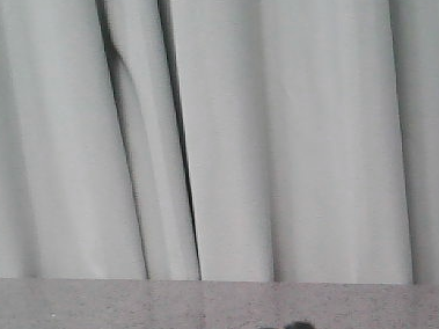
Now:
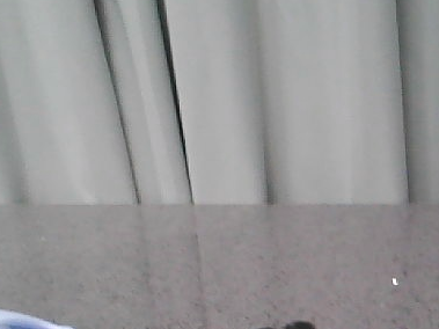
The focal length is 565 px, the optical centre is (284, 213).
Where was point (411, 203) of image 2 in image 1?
[416, 285]
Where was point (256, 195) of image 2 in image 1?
[263, 273]
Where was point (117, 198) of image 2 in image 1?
[127, 274]
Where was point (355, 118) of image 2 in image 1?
[360, 201]
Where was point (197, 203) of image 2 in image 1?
[205, 280]
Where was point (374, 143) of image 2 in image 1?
[380, 225]
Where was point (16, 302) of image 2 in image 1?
out of view
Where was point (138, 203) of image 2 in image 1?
[147, 279]
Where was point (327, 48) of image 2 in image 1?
[334, 135]
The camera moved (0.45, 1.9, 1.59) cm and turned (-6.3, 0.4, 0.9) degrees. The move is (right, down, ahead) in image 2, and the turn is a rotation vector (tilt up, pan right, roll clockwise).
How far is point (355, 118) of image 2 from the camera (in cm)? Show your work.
Same point in image 1: (360, 201)
Lens distortion: small
With the camera's turn undone = (360, 201) rotated by (6.3, -0.4, -0.9) degrees = (356, 137)
Parallax in y = 137 − 118 = 19 px
Pixels from centre = 137 − 213 = -76 px
Depth = (focal length × move down − pixels from centre × move ahead) / parallax = (565 × 1.9 − (-76) × 1.59) / 19 = (1073.5 − (-120.84)) / 19 = 1194.34 / 19 = 62.9 cm
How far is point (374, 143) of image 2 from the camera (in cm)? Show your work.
Same point in image 1: (380, 225)
Lens distortion: small
With the camera's turn undone = (380, 225) rotated by (6.3, -0.4, -0.9) degrees = (376, 161)
Parallax in y = 161 − 143 = 18 px
Pixels from centre = 161 − 213 = -52 px
Depth = (focal length × move down − pixels from centre × move ahead) / parallax = (565 × 1.9 − (-52) × 1.59) / 18 = (1073.5 − (-82.68)) / 18 = 1156.18 / 18 = 64.2 cm
